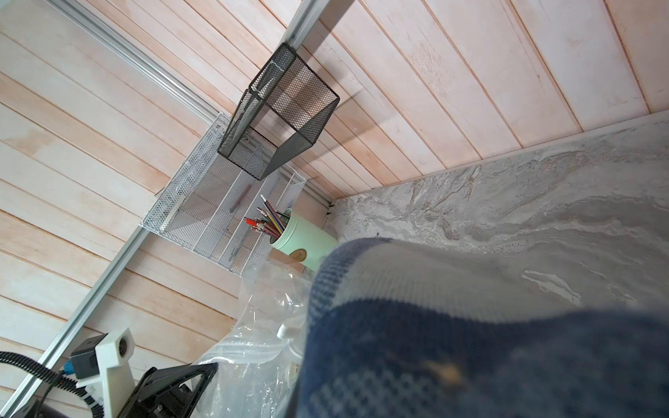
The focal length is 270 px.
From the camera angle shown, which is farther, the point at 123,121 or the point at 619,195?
the point at 123,121

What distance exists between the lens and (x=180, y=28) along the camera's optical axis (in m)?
0.579

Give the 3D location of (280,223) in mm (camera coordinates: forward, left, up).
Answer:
(682, 140, -33)

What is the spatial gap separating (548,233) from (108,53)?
40.38 inches

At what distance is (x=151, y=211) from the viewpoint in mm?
626

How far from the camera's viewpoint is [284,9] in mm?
440

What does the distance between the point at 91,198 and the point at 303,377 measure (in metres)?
0.834

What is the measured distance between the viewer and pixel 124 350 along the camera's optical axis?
310 mm

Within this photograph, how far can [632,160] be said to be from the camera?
0.977ft

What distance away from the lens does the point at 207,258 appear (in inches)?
27.71

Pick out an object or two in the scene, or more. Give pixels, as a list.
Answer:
- blanket [505, 336]

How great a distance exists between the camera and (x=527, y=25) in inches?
12.44

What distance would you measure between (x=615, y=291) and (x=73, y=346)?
971 millimetres

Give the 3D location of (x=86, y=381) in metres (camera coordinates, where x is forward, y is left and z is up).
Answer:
(0.298, 0.274, -0.178)

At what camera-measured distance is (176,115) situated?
29.73 inches

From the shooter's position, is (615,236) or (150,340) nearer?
(615,236)

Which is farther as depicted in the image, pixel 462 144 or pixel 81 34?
pixel 81 34

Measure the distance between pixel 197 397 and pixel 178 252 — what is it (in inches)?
19.64
